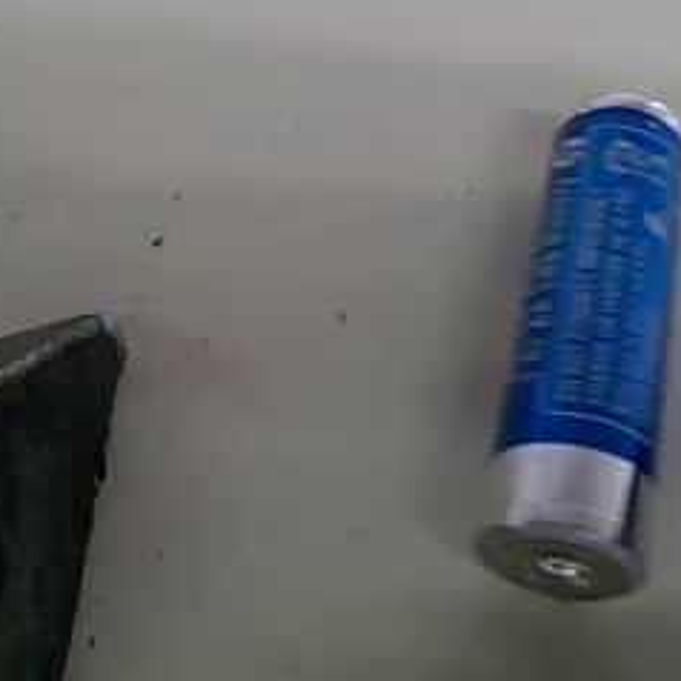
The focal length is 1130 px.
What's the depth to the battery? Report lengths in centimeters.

Roughly 10 cm from the viewpoint.

